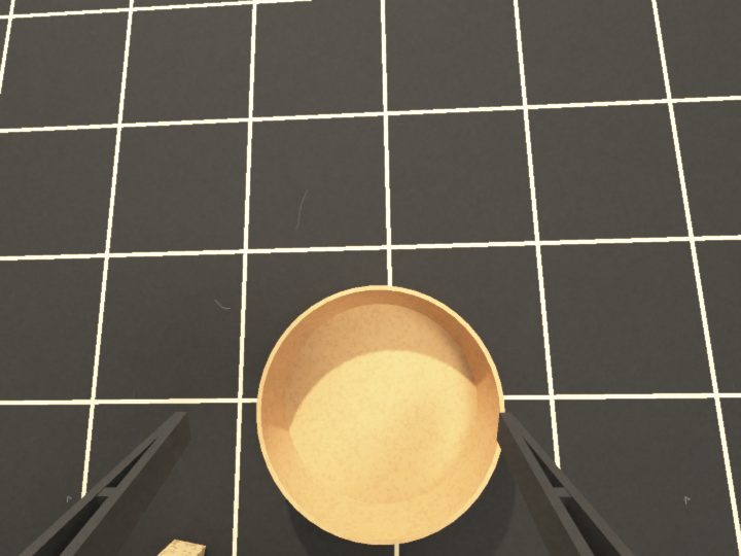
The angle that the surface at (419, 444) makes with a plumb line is 90 degrees.
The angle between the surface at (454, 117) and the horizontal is 0 degrees.
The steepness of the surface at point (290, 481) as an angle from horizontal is 83 degrees.
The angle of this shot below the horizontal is 80 degrees.
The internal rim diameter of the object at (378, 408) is 7cm.
